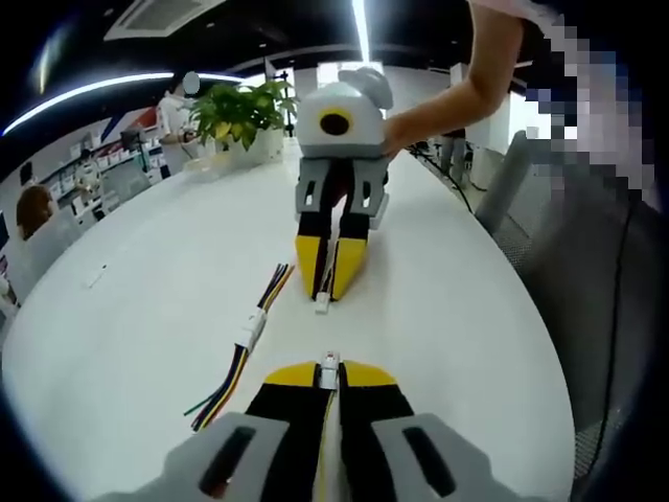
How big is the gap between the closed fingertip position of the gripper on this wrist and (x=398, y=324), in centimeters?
5.3

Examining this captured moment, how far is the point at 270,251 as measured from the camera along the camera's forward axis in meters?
0.229

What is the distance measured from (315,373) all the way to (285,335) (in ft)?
0.178

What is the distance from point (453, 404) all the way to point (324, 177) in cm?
19.8

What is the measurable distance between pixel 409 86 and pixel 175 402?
5481 mm

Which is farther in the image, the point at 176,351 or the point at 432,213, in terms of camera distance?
the point at 432,213

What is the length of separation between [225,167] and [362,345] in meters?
0.678

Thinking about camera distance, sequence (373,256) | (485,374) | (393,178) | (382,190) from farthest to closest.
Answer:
(393,178) → (373,256) → (382,190) → (485,374)

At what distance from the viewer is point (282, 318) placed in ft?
0.508

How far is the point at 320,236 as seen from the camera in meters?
0.175

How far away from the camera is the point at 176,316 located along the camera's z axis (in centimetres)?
15.2

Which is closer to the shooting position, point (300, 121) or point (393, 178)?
point (300, 121)

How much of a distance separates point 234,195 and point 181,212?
121mm

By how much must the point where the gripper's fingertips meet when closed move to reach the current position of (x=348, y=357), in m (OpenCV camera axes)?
(0.012, 0.011, 0.003)

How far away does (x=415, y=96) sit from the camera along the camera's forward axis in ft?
12.001

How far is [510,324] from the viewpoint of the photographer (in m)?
0.129

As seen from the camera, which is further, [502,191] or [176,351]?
[502,191]

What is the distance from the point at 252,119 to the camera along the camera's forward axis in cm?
53.5

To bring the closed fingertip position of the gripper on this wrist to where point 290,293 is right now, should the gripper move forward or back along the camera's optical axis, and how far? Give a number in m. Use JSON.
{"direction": "forward", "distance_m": 0.052}

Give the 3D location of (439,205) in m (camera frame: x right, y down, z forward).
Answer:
(0.174, -0.085, 0.324)

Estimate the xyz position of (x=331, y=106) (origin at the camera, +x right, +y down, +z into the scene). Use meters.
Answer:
(-0.001, -0.111, 0.134)

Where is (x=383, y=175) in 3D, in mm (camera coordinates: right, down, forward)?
(43, -71, 179)

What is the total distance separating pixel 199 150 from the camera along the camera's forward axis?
648 millimetres

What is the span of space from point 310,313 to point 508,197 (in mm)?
316

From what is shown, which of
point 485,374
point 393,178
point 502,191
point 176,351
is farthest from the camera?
point 393,178

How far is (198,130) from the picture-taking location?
1.821ft

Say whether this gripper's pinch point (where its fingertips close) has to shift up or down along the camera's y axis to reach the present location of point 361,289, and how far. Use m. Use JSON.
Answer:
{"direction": "up", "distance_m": 0.025}
